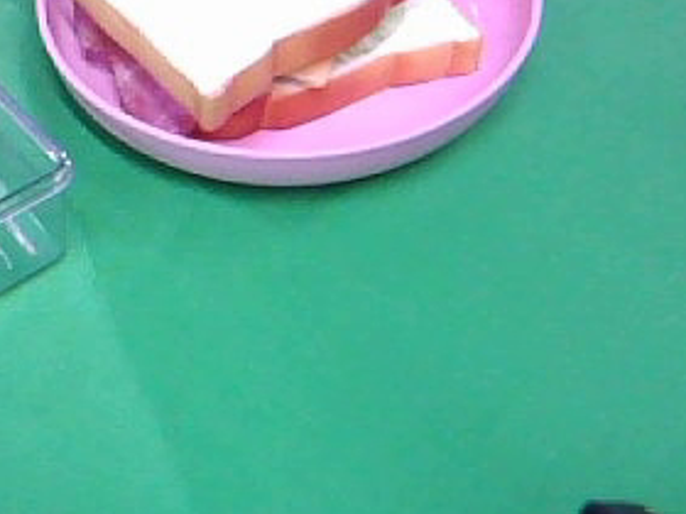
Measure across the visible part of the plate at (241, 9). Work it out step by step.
True size ≈ 20.9 cm
Edges: (37, 9), (540, 9)
Apparent size = 540 - 37 = 503 px
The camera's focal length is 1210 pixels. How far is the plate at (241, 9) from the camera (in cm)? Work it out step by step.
Depth = focal length · true size / apparent size = 1210 · 20.9 / 503 = 50.3 cm
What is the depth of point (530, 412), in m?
0.414
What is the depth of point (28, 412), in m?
0.420
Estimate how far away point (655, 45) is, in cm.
52.5
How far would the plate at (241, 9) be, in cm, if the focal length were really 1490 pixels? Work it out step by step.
Depth = focal length · true size / apparent size = 1490 · 20.9 / 503 = 61.9 cm
